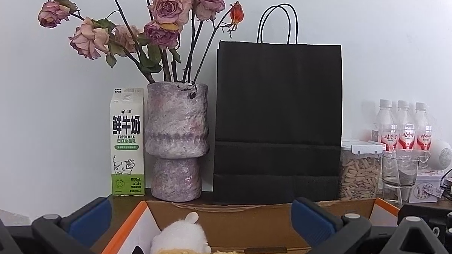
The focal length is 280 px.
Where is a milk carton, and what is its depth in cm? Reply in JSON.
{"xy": [127, 141], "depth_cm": 57.4}
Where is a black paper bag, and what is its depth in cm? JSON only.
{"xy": [277, 123], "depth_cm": 52.6}
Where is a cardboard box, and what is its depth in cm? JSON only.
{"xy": [252, 209], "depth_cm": 34.3}
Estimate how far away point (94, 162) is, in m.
0.687
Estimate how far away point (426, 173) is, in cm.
48.6
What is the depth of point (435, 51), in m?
0.559
